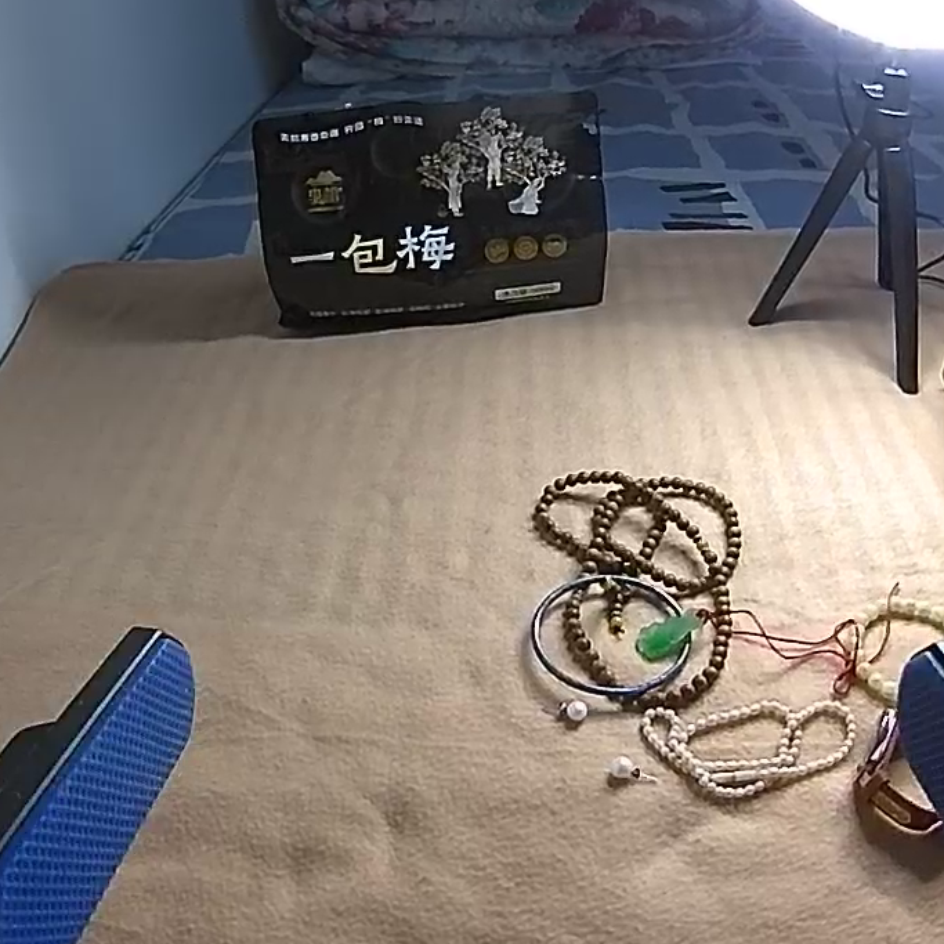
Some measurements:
In this image, the depth of the green pendant is roughly 14.3 inches.
The longest measurement of the black printed box is around 9.2 inches.
The black printed box is approximately 5.9 inches in width.
In this image, the depth of the tripod is roughly 19.0 inches.
